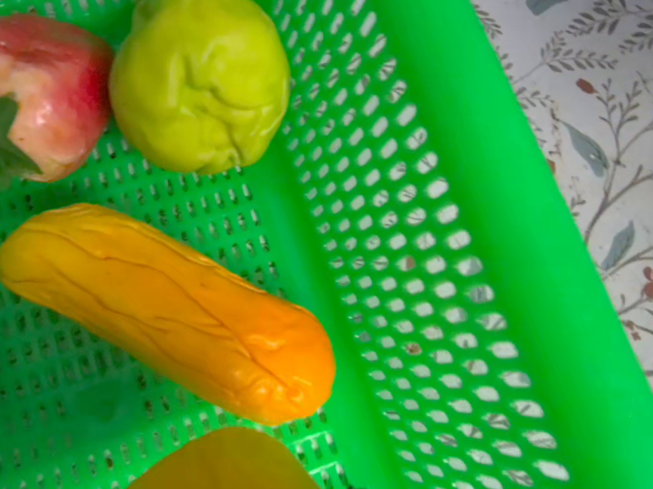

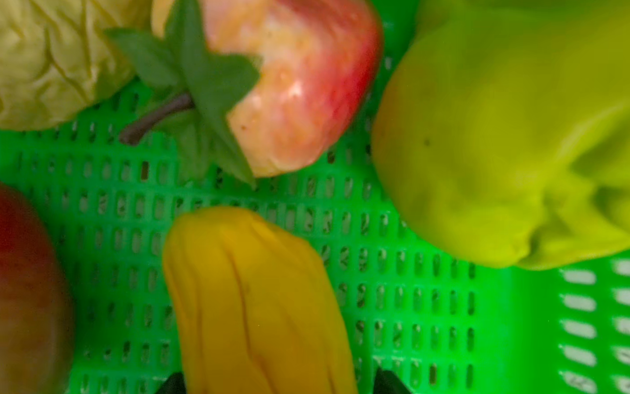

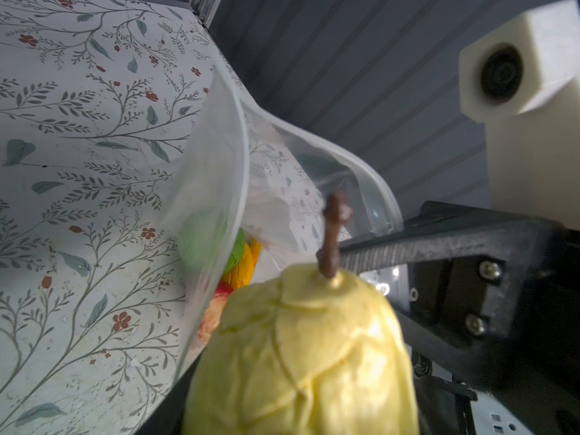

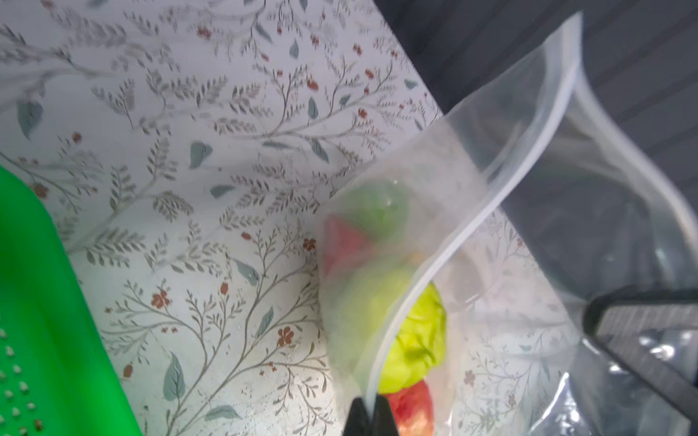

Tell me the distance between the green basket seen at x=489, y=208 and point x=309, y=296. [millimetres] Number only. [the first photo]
90

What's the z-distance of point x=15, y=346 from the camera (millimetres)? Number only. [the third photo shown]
190

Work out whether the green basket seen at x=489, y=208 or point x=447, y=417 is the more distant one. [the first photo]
point x=447, y=417

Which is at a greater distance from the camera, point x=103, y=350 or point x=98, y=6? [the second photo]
point x=103, y=350

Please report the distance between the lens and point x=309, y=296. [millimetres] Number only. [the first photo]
195

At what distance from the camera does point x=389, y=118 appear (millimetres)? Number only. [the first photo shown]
144

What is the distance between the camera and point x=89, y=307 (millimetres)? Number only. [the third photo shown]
226

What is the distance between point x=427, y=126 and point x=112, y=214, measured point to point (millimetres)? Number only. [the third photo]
508

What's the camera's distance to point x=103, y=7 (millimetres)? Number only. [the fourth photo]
325

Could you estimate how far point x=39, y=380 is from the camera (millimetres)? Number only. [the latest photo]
211

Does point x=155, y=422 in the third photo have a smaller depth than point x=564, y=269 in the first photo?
yes

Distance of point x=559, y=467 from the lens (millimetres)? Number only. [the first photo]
130

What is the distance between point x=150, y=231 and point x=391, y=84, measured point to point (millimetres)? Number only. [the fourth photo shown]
378

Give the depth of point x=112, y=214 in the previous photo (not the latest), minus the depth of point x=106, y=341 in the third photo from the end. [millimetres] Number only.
175

